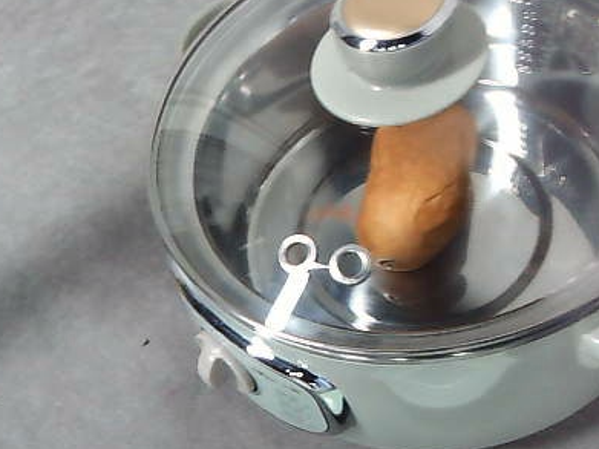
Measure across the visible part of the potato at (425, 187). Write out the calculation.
Real span ≈ 5.0 cm
Endpoints: (366, 178), (469, 195)
Span in the image = √((469 − 366)² + (195 − 178)²) = 104 px
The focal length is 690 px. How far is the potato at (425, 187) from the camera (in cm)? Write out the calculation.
Distance = focal length × real span ÷ span in the image = 690 × 5.0 ÷ 104 = 33.2 cm
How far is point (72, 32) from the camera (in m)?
0.635
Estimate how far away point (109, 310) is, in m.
0.483
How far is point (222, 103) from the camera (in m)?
0.375
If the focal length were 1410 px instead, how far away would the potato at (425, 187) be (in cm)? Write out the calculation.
Distance = focal length × real span ÷ span in the image = 1410 × 5.0 ÷ 104 = 67.8 cm
